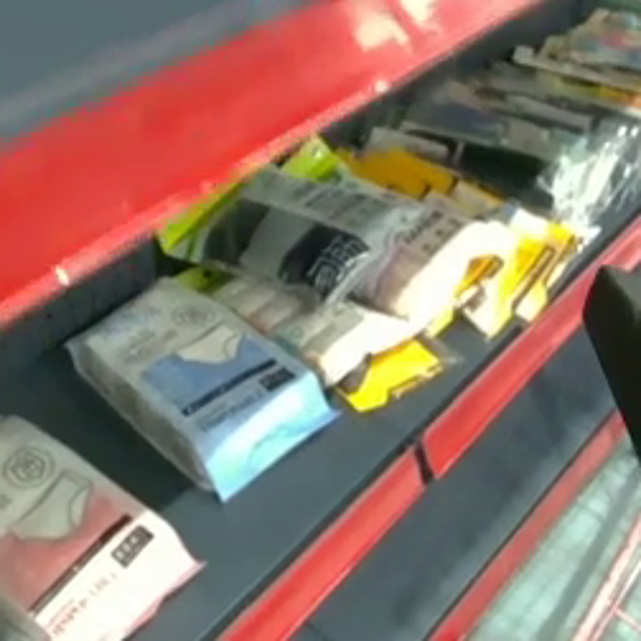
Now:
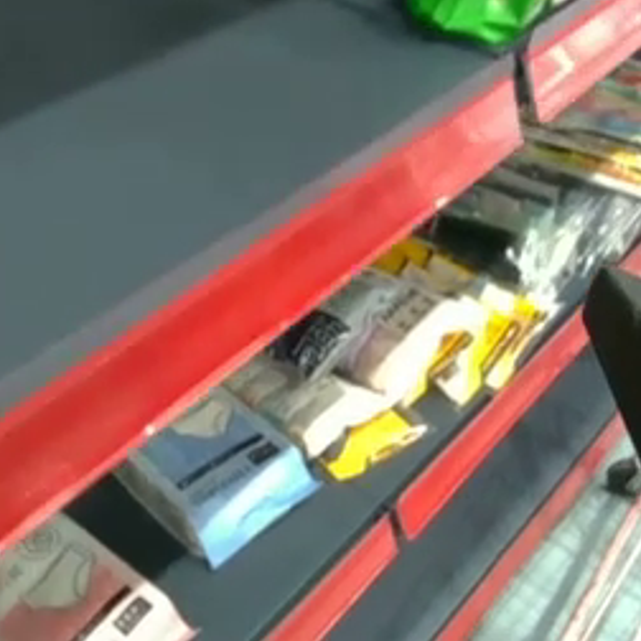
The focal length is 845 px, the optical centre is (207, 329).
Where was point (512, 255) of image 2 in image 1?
[543, 182]
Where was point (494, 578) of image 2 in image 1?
[520, 540]
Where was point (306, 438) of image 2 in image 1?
[323, 364]
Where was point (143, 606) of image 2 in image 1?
[144, 536]
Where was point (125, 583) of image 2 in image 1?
[125, 512]
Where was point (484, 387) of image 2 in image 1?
[514, 318]
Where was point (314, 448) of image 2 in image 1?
[332, 375]
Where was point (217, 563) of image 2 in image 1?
[227, 496]
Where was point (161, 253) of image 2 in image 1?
[161, 19]
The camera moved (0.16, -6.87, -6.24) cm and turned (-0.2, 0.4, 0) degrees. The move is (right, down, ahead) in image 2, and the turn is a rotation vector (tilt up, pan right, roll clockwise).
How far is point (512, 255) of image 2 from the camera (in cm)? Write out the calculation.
Match in image 1: (543, 182)
Lens distortion: small
Corrected for the turn = (543, 182) rotated by (0.2, -0.4, 0) degrees = (536, 179)
Shift in y = 179 - 255 = -76 px
Pixels from centre = 179 - 329 = -150 px
Depth = (focal length × move down - pixels from centre × move ahead) / shift = (845 × (-6.87) - (-150) × (-6.24)) / (-76) = (-5805.15 - 936) / (-76) = -6741.15 / (-76) = 88.7 cm
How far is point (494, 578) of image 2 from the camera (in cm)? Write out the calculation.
Match in image 1: (520, 540)
Lens distortion: small
Corrected for the turn = (520, 540) rotated by (0.2, -0.4, 0) degrees = (513, 536)
Shift in y = 536 - 578 = -42 px
Pixels from centre = 536 - 329 = 207 px
Depth = (focal length × move down - pixels from centre × move ahead) / shift = (845 × (-6.87) - 207 × (-6.24)) / (-42) = (-5805.15 - (-1291.68)) / (-42) = -4513.47 / (-42) = 107.5 cm
